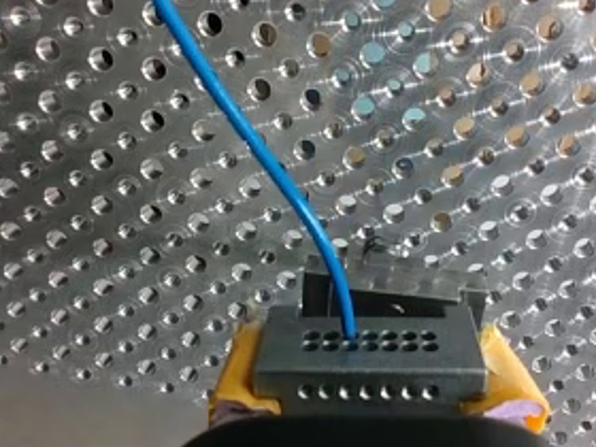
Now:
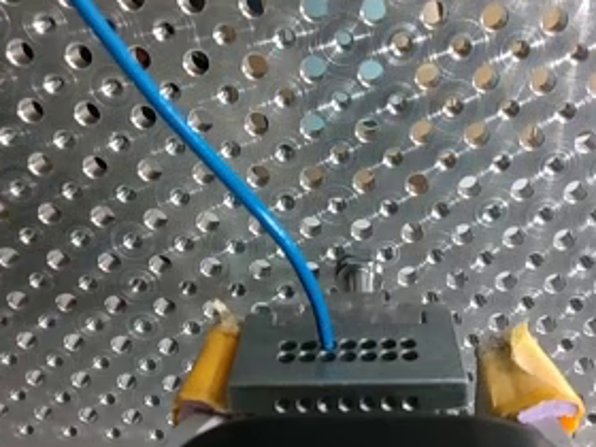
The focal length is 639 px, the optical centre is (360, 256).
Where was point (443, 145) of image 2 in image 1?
[484, 143]
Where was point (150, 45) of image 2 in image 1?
[223, 13]
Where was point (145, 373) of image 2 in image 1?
[167, 326]
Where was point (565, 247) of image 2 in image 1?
[584, 256]
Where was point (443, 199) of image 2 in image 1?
[476, 194]
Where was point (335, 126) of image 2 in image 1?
[384, 111]
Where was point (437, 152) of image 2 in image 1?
[476, 148]
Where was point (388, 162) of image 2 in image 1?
[429, 152]
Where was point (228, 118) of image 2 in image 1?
[286, 90]
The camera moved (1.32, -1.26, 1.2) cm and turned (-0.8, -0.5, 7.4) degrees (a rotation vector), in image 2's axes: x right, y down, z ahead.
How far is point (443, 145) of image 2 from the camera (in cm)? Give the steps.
Match in image 1: (484, 143)
Lens distortion: small
Without the rotation = (484, 143) rotated by (0.8, 0.5, -7.4) degrees = (474, 118)
Disparity in x = 474 − 443 = 31 px
Pixels from centre = 474 − 360 = 114 px
Depth = (focal length × move right − pixels from centre × move ahead) / disparity = (639 × 1.32 − 114 × 1.2) / 31 = (843.48 − 136.8) / 31 = 706.68 / 31 = 22.8 cm
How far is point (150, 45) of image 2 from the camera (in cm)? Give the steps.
Match in image 1: (223, 13)
Lens distortion: small
Without the rotation = (223, 13) rotated by (0.8, 0.5, -7.4) degrees = (197, 23)
Disparity in x = 197 − 150 = 47 px
Pixels from centre = 197 − 360 = -163 px
Depth = (focal length × move right − pixels from centre × move ahead) / disparity = (639 × 1.32 − (-163) × 1.2) / 47 = (843.48 − (-195.6)) / 47 = 1039.08 / 47 = 22.1 cm
